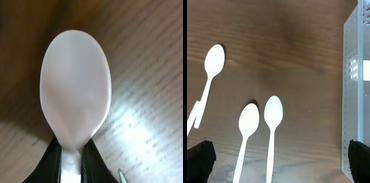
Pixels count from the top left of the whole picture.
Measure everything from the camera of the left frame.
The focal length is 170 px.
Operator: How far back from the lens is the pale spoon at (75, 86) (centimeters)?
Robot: About 8 cm from the camera.
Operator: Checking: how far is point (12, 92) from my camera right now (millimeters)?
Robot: That's 80 mm.
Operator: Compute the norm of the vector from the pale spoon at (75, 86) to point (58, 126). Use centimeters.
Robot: 2 cm
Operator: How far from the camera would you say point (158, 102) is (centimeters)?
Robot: About 9 cm.
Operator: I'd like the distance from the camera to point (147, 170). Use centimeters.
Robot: Looks like 11 cm.
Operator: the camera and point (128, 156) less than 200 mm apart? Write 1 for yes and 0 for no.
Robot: 1
